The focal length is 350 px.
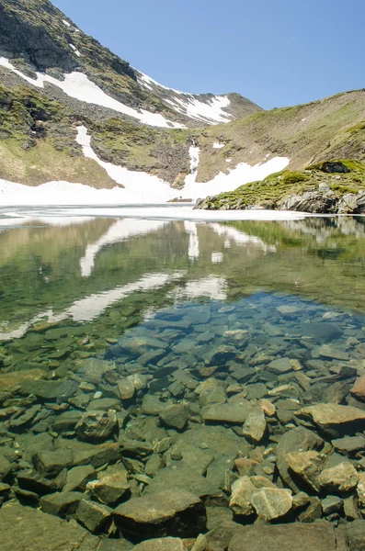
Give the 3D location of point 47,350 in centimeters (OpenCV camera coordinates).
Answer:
(-292, 162, 761)

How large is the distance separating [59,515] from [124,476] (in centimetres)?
82

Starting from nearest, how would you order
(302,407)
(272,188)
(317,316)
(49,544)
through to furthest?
(49,544)
(302,407)
(317,316)
(272,188)

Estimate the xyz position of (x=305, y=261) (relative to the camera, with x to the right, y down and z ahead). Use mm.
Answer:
(6019, -696, 17234)

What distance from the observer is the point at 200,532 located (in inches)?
138

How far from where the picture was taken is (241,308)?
10352 millimetres

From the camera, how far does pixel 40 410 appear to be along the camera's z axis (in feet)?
18.3

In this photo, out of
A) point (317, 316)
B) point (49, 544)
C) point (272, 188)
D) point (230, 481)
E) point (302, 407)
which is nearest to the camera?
point (49, 544)

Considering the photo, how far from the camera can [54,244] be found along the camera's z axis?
2256 cm

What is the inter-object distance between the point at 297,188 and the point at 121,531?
6755 centimetres

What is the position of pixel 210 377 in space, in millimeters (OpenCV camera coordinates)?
(512, 1903, 6547)

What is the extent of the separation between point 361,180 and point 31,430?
7260 cm

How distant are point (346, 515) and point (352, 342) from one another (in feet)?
15.5

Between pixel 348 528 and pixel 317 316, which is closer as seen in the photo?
pixel 348 528

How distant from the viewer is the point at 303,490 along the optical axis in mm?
3986

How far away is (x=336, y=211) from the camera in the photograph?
56406mm

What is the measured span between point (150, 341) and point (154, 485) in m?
4.05

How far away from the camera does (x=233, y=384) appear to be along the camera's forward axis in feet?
20.7

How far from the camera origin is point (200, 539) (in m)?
3.38

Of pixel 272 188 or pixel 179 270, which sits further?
pixel 272 188

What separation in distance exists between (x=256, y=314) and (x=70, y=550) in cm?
735

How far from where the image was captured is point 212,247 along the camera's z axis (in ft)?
72.2

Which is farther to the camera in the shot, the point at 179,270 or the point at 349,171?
the point at 349,171
